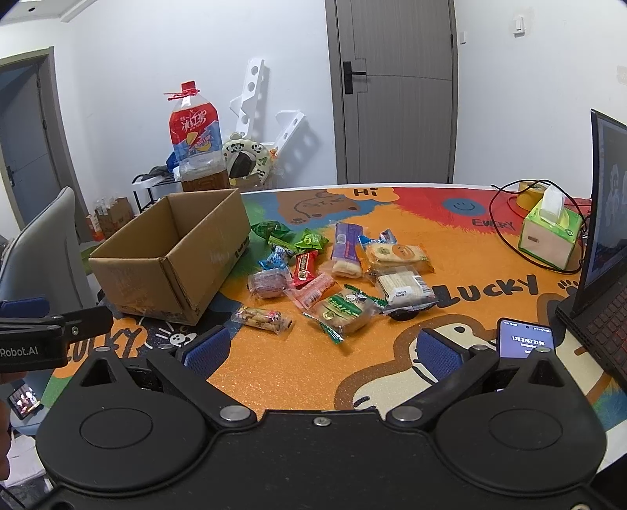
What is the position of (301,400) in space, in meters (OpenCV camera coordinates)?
(-0.019, 0.127, 0.241)

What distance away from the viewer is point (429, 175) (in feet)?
6.480

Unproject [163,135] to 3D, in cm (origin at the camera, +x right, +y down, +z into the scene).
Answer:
(-122.8, -95.9, 188.4)

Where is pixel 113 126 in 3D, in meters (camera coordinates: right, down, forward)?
(-1.758, -1.114, 1.819)

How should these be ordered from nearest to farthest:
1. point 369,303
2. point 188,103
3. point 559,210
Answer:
point 369,303 < point 559,210 < point 188,103

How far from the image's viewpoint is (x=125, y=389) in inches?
2.19

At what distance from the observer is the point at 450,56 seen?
4.838 ft

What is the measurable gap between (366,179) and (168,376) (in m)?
2.089

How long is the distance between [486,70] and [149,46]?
7.443ft

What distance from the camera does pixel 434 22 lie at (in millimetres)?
1350

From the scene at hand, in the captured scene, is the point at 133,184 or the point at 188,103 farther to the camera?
the point at 133,184

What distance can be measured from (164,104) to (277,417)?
2373 millimetres

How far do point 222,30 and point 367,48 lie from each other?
98.8cm

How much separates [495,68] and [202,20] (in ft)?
6.152

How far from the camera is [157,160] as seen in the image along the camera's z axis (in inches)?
78.80

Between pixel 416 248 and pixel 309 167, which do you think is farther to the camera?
pixel 309 167

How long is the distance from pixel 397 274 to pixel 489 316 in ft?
0.410

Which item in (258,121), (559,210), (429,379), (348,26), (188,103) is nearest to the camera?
(429,379)

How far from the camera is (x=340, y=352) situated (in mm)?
286

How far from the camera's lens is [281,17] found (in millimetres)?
1412

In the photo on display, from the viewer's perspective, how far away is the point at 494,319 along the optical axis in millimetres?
295

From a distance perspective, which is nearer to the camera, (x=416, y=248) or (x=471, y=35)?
(x=416, y=248)

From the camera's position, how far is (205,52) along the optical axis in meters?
1.535
